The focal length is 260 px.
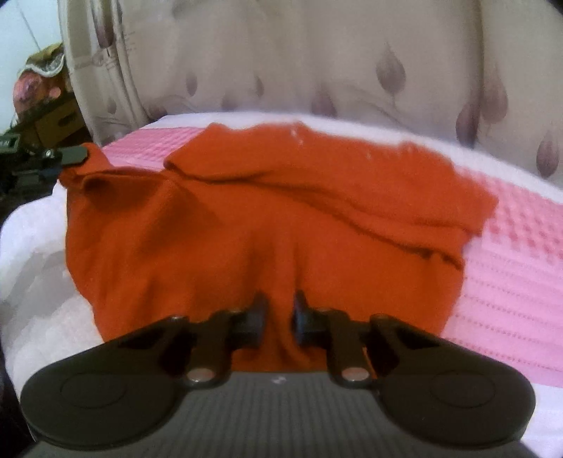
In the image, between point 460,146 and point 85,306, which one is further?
point 460,146

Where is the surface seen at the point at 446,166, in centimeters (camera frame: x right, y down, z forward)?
(21.3, -8.4, 27.3)

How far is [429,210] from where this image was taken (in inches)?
8.14

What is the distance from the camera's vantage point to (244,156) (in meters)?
0.318

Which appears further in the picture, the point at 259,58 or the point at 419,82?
the point at 259,58

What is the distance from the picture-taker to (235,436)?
37mm

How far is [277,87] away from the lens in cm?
48.2

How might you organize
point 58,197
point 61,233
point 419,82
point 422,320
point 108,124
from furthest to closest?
point 108,124 → point 58,197 → point 419,82 → point 61,233 → point 422,320

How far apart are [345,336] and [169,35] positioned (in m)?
0.774

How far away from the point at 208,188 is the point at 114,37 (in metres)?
0.734

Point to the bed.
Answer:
[510,282]

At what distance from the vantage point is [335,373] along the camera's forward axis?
56 millimetres

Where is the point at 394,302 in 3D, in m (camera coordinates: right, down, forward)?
(0.076, 0.045, 0.154)

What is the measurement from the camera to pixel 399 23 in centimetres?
28.5

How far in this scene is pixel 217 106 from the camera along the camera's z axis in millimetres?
607

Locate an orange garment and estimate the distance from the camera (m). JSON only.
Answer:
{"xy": [246, 218], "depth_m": 0.235}

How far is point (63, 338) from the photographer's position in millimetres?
154

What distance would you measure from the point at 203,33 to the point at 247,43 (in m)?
0.143

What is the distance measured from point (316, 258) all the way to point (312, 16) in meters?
0.438
